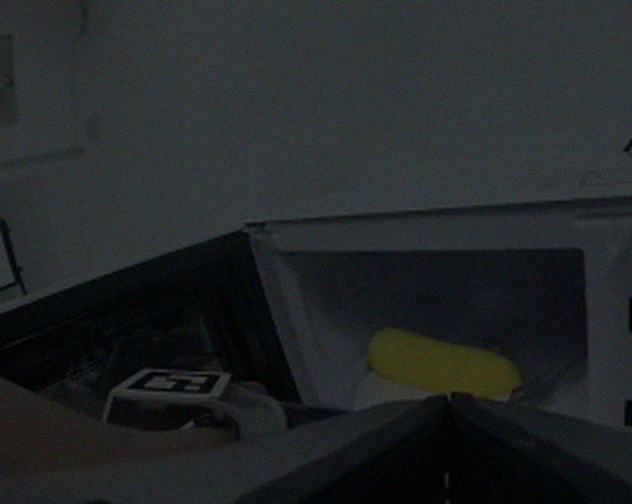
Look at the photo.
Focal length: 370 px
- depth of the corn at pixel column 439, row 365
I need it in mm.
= 319
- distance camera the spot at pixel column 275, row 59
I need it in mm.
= 992
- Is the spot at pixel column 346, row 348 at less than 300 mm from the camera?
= nope
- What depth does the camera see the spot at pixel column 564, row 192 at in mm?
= 172
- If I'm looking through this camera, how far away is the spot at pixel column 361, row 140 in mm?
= 872
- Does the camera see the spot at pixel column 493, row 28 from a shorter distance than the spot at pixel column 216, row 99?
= yep
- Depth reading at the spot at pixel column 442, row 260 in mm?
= 517
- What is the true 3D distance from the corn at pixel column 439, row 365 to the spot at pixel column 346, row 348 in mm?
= 135
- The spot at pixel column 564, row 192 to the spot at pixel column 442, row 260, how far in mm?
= 351
